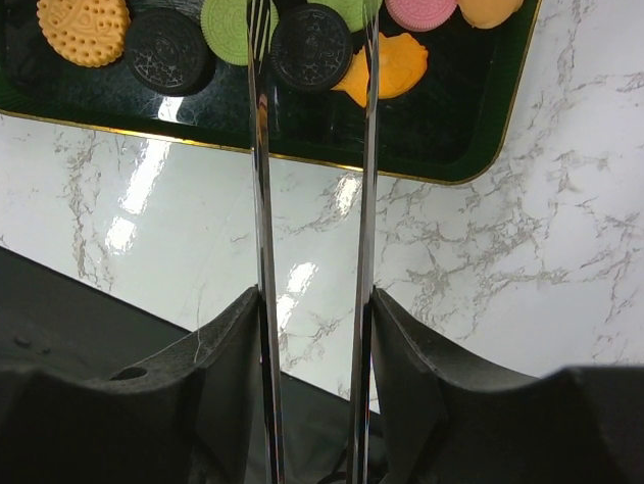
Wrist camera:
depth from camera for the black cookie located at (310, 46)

Depth: 0.220 m.

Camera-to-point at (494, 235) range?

The point at (494, 235) sits about 0.281 m away.

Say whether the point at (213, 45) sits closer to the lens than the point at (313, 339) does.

yes

